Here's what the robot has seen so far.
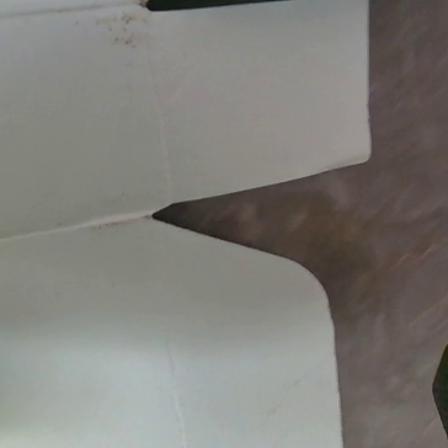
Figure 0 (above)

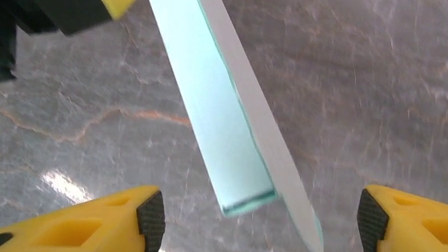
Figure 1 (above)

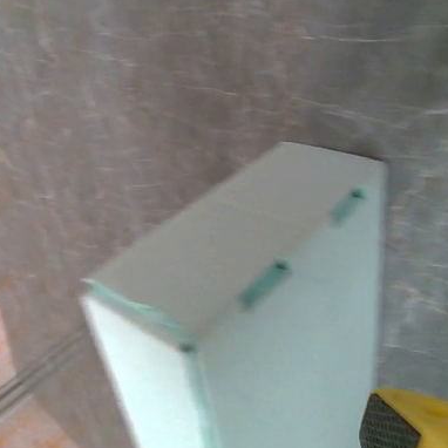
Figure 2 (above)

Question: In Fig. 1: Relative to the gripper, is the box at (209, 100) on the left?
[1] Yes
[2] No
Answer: [1]

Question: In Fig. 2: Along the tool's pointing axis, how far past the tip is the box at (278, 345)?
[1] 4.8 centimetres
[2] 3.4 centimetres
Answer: [2]

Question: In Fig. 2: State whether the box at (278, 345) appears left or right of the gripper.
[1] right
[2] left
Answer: [1]

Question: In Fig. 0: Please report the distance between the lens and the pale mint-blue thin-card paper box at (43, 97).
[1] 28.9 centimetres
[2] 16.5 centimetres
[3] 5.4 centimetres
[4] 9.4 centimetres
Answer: [4]

